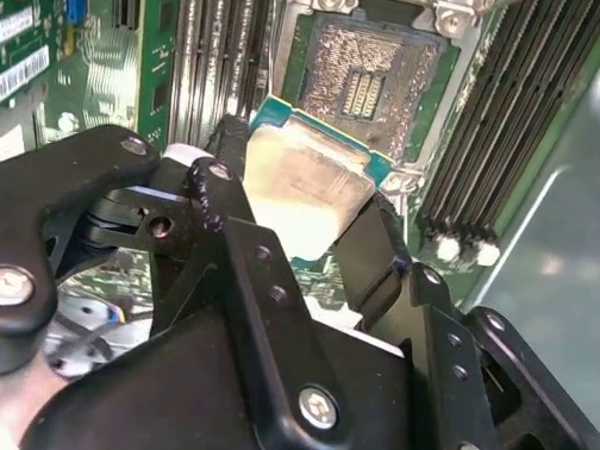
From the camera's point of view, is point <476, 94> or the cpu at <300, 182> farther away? point <476, 94>
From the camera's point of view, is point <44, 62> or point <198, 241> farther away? point <44, 62>
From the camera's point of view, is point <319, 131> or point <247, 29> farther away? point <247, 29>
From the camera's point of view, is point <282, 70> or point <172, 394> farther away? point <282, 70>
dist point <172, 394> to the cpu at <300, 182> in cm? about 9.1cm
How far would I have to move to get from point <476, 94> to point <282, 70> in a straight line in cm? about 8.1cm
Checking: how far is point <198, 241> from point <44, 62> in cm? about 10.2cm
